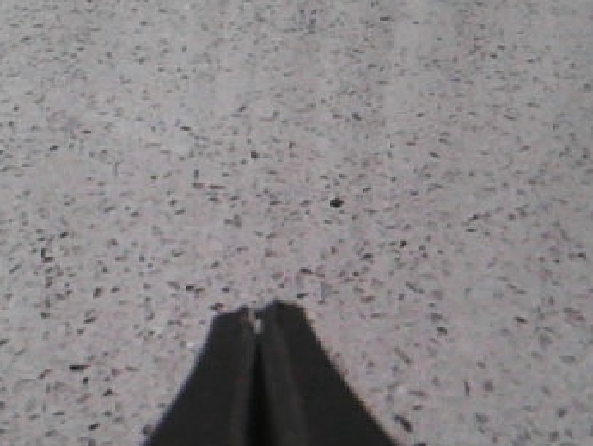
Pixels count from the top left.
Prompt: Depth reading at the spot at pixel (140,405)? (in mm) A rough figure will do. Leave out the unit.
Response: 162

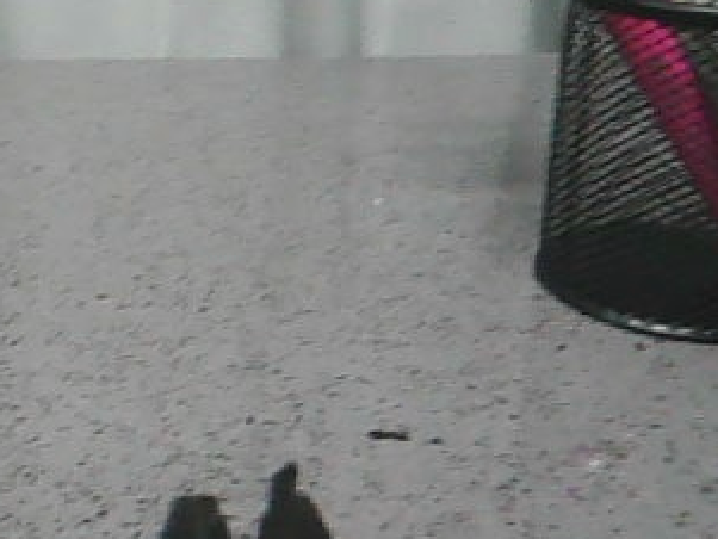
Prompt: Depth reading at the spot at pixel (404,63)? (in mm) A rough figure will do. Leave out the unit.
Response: 601

